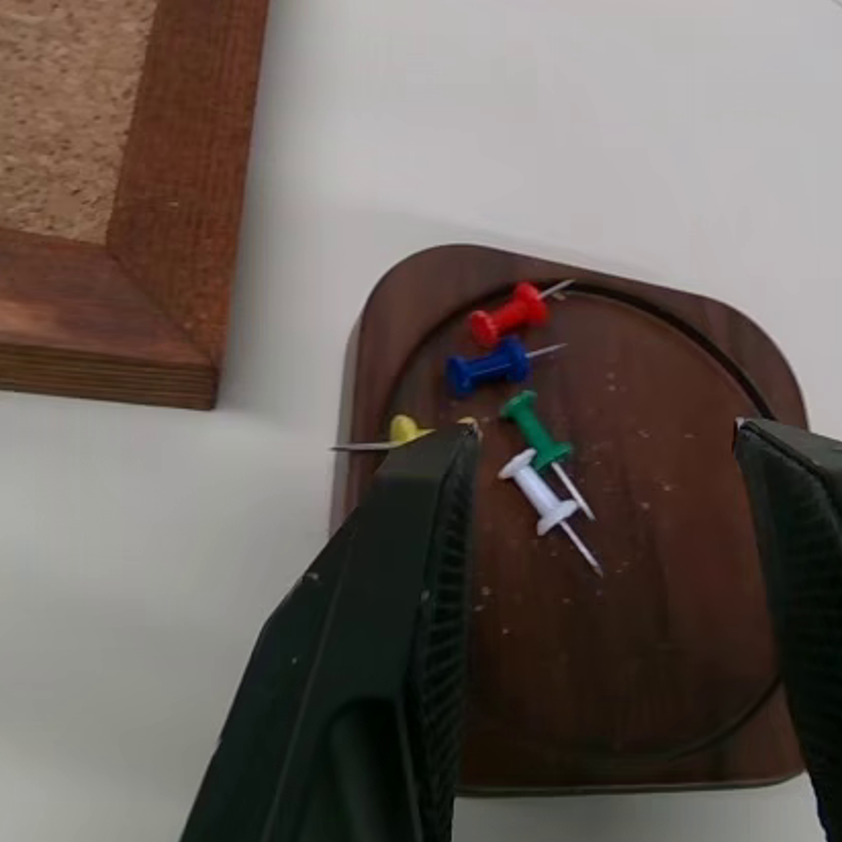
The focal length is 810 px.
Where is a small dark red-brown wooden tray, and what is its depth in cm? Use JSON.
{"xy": [630, 681], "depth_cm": 13.6}
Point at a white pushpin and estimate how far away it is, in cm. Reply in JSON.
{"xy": [552, 509], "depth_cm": 14.4}
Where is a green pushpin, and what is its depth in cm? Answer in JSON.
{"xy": [552, 452], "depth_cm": 14.7}
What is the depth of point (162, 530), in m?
0.116
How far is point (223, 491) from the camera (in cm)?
12.3
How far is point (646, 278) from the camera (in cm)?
18.7
